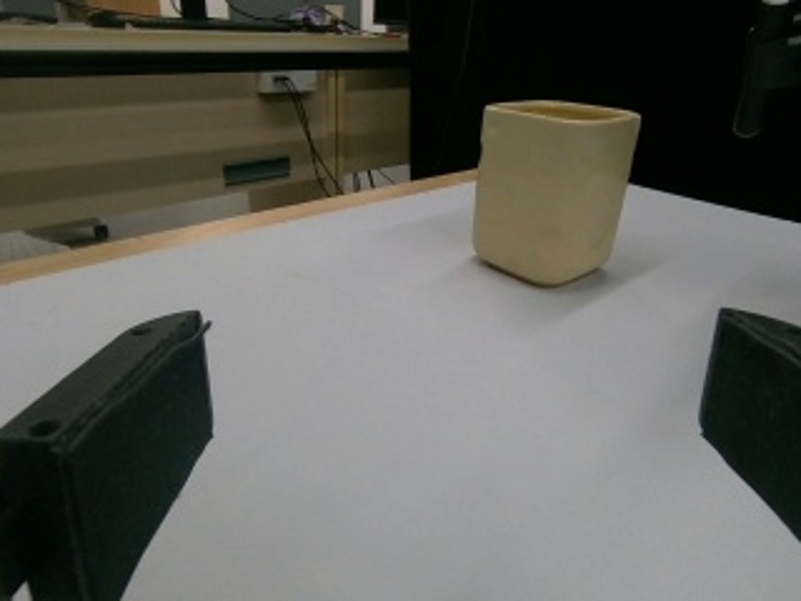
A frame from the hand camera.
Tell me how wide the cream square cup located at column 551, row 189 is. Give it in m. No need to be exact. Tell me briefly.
About 0.09 m.
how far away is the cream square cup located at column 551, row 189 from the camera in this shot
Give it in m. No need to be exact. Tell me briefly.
The cream square cup located at column 551, row 189 sits about 0.33 m away.
